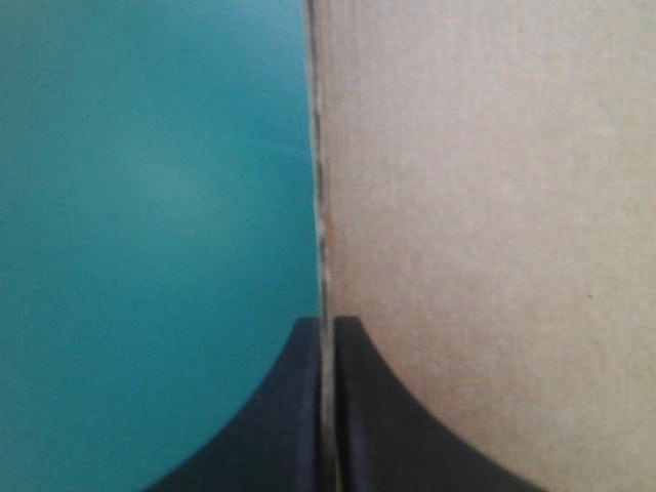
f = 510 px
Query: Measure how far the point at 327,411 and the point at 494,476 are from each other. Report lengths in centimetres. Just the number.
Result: 5.4
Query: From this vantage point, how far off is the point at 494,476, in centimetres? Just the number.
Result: 6.0
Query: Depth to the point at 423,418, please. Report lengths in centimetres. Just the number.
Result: 7.5
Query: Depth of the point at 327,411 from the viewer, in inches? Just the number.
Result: 4.3
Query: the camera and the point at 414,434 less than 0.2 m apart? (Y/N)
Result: Y
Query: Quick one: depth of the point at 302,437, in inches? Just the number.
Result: 2.8
